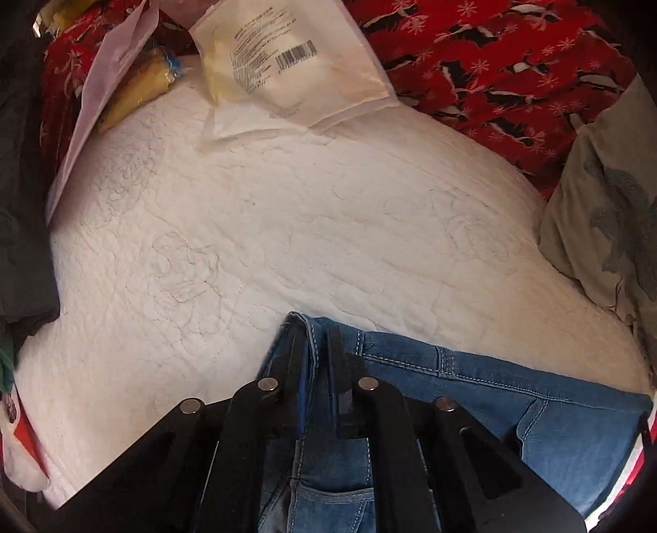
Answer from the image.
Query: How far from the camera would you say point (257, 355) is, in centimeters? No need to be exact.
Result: It's about 13 centimeters away.
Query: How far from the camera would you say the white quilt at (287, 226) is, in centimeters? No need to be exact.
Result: It's about 15 centimeters away.
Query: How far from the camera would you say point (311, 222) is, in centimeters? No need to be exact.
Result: It's about 15 centimeters away.
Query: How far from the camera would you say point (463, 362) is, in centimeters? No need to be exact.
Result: It's about 11 centimeters away.
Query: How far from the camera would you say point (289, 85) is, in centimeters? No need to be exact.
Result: It's about 16 centimeters away.
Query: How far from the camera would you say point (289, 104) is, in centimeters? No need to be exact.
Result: It's about 17 centimeters away.
